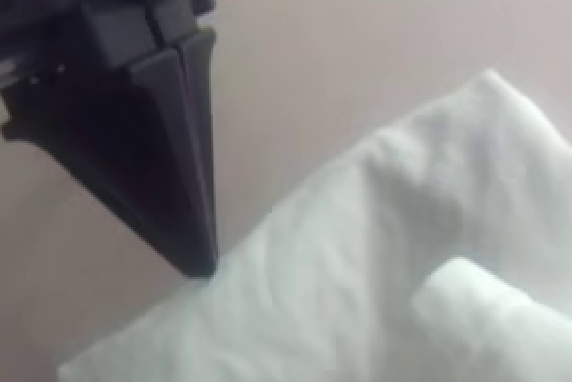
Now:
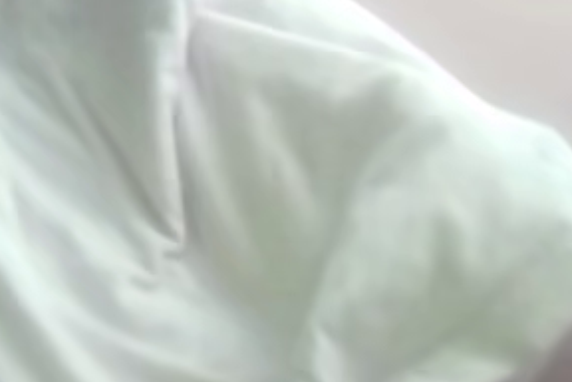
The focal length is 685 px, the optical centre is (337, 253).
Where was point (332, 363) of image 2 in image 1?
out of view
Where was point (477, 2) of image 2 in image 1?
out of view
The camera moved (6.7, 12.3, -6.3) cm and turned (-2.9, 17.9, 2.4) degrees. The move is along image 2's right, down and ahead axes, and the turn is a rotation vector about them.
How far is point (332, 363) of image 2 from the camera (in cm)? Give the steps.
Match in image 1: out of view, so can't triangulate
Estimated depth ~ 19.2 cm
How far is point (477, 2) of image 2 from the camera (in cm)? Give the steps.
Match in image 1: out of view, so can't triangulate
Estimated depth ~ 29.2 cm
